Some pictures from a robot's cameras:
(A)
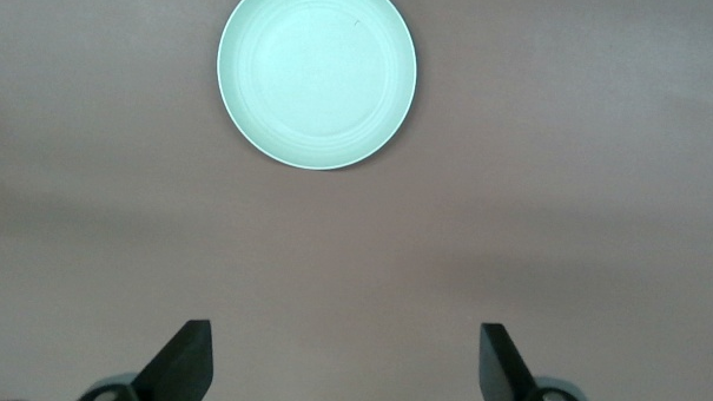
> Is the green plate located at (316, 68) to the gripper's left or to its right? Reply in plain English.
left
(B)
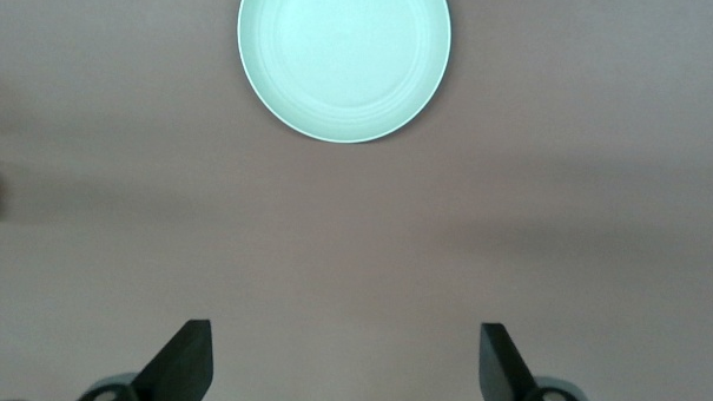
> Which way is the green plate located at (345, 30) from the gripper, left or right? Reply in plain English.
From what I can see, left.
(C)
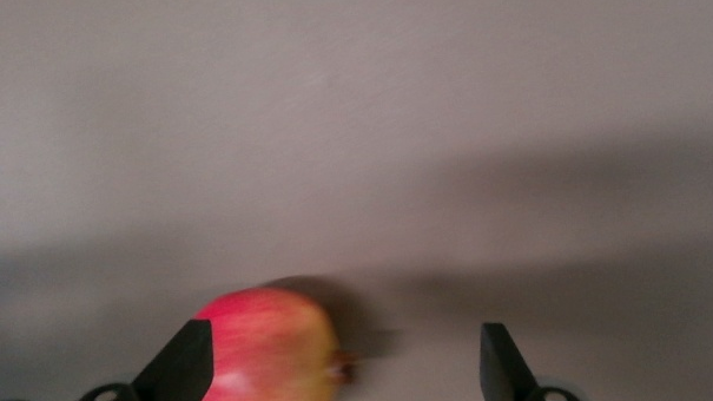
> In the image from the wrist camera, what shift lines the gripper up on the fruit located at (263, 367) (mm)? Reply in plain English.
Shift 39 millimetres to the left and 29 millimetres down.
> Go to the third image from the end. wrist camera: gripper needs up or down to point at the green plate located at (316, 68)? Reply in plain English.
Camera frame says up.
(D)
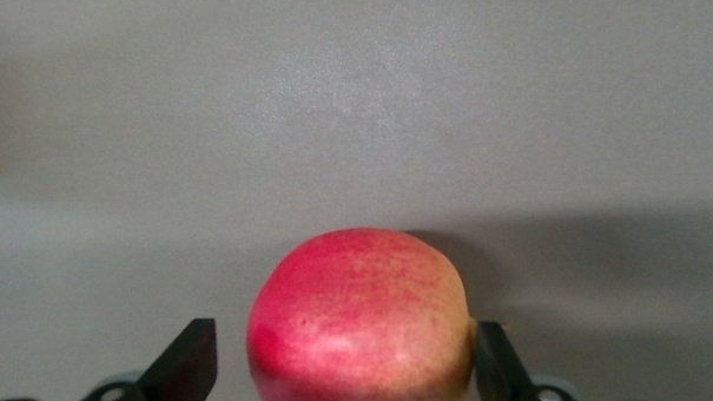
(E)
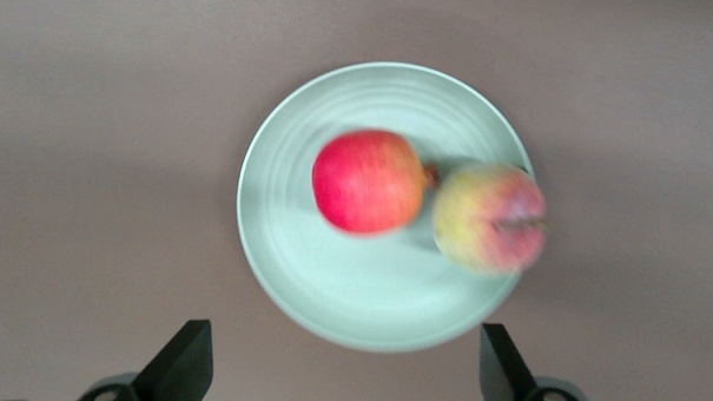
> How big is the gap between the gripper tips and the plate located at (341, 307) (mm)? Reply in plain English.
Close to 222 millimetres.
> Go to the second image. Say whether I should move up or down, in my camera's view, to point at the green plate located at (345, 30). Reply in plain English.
Shift up.
